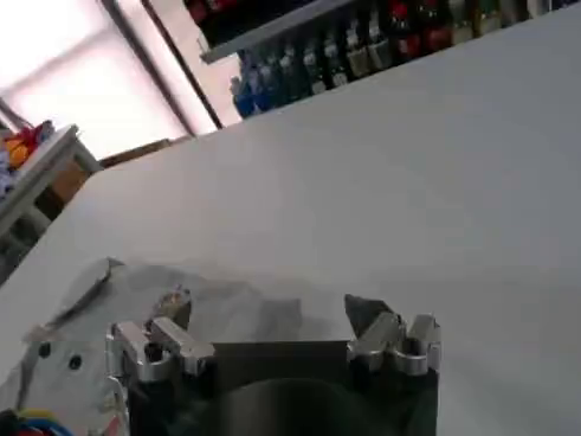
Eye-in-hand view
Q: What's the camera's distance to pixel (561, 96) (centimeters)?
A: 34.4cm
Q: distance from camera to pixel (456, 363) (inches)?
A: 9.0in
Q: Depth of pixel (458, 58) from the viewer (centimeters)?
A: 45.3cm
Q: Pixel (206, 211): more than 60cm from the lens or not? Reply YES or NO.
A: NO
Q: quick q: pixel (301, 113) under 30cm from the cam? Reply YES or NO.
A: NO
